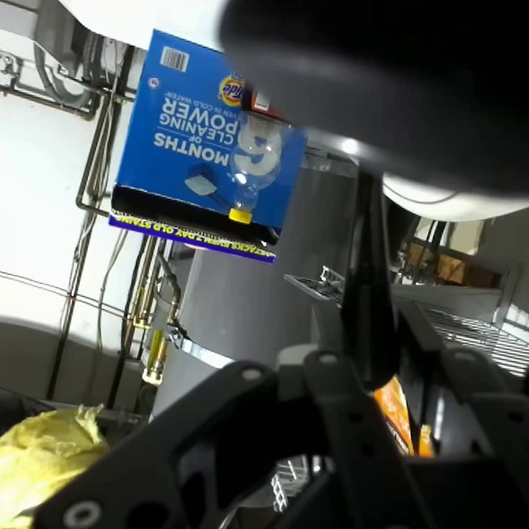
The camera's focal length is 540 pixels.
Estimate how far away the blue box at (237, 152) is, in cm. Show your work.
Real size ≈ 28.8 cm
Endpoints: (129, 126), (298, 168)
Apparent size = √((298 − 129)² + (168 − 126)²) = 174 px
Distance from the camera = focal length × real size ÷ apparent size = 540 × 28.8 ÷ 174 = 89.4 cm
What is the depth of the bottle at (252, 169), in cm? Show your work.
Real size ≈ 8.1 cm
Endpoints: (230, 163), (275, 176)
Apparent size = √((275 − 230)² + (176 − 163)²) = 47 px
Distance from the camera = focal length × real size ÷ apparent size = 540 × 8.1 ÷ 47 = 93.1 cm
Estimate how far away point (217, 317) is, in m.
1.40
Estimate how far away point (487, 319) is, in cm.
98.2
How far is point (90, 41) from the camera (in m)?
2.17
